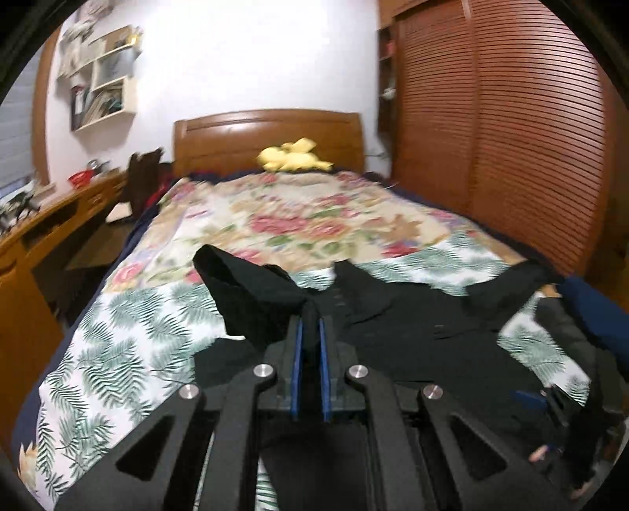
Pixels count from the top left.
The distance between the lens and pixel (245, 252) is 71 cm.
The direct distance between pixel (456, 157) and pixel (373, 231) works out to 73 cm.
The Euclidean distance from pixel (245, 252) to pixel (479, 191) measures 108 cm.
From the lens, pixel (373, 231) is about 84 cm away.
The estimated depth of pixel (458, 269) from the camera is 60 cm.
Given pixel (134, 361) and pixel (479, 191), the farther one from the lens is pixel (479, 191).
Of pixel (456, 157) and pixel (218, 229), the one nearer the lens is pixel (218, 229).
